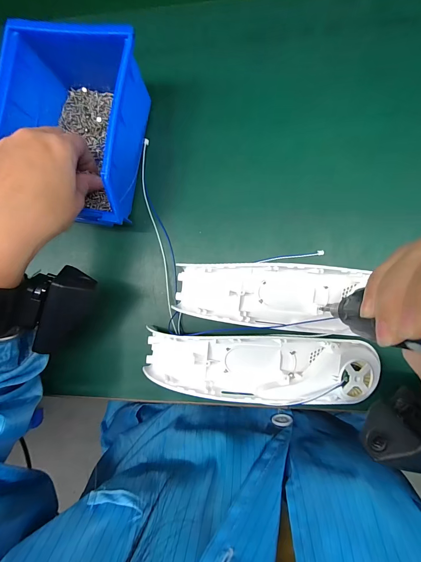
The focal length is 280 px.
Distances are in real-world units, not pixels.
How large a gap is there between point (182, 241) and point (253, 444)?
186 mm

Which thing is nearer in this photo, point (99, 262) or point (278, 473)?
point (278, 473)

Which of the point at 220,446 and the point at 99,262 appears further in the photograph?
the point at 99,262

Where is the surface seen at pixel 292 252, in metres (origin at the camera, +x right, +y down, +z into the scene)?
(0.076, -0.027, 0.261)

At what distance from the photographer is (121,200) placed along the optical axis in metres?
0.25

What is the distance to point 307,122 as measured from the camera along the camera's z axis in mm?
263

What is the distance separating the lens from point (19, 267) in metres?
0.19

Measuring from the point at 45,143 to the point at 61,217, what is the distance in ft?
0.17

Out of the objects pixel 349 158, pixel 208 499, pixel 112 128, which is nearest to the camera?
pixel 208 499

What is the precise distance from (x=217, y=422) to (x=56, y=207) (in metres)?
0.23

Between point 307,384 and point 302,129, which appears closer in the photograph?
point 307,384

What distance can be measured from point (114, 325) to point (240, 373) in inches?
5.30

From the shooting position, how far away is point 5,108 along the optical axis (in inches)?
8.94

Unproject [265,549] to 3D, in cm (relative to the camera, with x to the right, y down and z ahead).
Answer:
(3.0, 14.5, 15.3)

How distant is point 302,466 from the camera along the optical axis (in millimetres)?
205

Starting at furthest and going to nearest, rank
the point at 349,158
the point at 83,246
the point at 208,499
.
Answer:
the point at 83,246
the point at 349,158
the point at 208,499

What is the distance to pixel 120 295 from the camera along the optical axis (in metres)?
0.29

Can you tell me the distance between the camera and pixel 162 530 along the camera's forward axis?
16.2 cm

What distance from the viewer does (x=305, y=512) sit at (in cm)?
16.9

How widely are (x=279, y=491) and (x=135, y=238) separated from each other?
0.775ft

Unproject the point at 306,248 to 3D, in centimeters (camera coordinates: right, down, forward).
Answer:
(8.8, -3.0, 25.8)

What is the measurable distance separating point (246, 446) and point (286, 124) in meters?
0.28

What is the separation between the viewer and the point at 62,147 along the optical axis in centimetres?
20.6
